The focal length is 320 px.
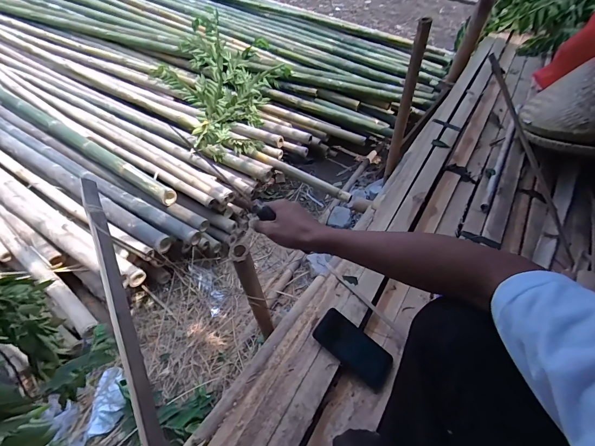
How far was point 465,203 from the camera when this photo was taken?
0.944 m

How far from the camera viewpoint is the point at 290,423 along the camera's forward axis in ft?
1.934

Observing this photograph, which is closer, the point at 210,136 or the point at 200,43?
the point at 210,136

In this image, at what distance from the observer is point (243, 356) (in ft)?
4.513

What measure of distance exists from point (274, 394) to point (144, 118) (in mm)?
2091

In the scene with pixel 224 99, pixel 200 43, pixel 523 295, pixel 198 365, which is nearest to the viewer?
pixel 523 295

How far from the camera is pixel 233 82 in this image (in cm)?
232.9

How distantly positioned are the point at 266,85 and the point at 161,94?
2.531 feet

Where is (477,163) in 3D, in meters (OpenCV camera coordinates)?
(0.591, -0.195, 1.040)

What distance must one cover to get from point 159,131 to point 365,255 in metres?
2.013

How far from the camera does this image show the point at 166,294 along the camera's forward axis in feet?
5.069

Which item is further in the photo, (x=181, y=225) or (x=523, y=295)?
(x=181, y=225)

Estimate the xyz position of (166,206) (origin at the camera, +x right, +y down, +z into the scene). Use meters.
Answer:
(-0.655, -0.083, 1.588)

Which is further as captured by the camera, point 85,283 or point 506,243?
point 85,283

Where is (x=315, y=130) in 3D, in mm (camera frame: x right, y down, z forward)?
(122, -622, 2134)

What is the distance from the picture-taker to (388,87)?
204.4cm

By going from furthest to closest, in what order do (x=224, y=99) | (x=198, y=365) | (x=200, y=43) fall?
1. (x=200, y=43)
2. (x=224, y=99)
3. (x=198, y=365)

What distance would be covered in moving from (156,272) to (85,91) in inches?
63.08

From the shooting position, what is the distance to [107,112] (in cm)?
215.2

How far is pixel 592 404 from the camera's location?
0.661ft

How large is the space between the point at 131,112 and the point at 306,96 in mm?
1211

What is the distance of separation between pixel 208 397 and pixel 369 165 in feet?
5.727

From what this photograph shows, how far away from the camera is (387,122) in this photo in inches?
83.63
